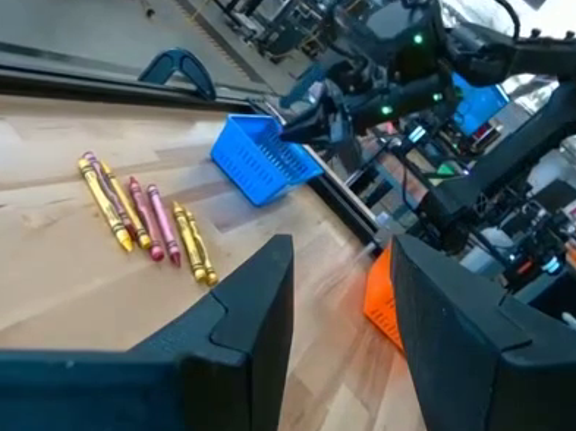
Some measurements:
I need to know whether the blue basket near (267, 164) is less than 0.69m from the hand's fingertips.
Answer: yes
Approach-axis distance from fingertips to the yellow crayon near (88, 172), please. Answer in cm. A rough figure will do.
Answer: 26cm
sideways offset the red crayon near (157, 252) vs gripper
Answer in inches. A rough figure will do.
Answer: left: 5in
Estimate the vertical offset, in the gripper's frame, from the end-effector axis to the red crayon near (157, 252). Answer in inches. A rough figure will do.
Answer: down: 5in
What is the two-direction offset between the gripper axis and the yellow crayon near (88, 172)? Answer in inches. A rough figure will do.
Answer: left: 7in and down: 3in
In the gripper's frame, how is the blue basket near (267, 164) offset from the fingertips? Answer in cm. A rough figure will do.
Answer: left: 6cm, down: 12cm and forward: 42cm
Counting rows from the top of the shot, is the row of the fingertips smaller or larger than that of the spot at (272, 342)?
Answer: smaller
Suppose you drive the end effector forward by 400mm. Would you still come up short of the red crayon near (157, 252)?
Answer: no
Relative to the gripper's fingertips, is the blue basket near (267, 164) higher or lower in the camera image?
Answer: higher
